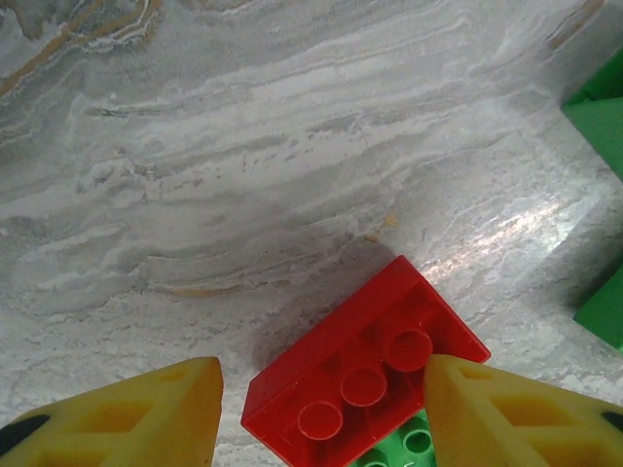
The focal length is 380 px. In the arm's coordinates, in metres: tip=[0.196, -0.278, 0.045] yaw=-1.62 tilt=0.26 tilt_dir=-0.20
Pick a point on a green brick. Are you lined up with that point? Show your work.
Green brick: pixel (405, 448)
Spot straight below the gripper: (320, 356)
Error right in the image ≈ 0.026 m
Error up in the image ≈ -0.033 m
Image right, in the arm's axes = (cos(yaw), sin(yaw)) = (cos(-1.62), sin(-1.62)) = (-0.049, -0.999)
Image up, in the arm's axes = (-sin(yaw), cos(yaw)) = (0.999, -0.049)
Move = error right × image right + error up × image up = 0.026 × (-0.049, -0.999) + (-0.033) × (0.999, -0.049) = (-0.034, -0.024) m
Target = tip + move = (0.196, -0.278) + (-0.034, -0.024) = (0.162, -0.302) m
Distance to move = √((-0.034)² + (-0.024)²) = 0.042 m
Lined up (within 0.02 m)? 0.042 ≥ 0.02, so no
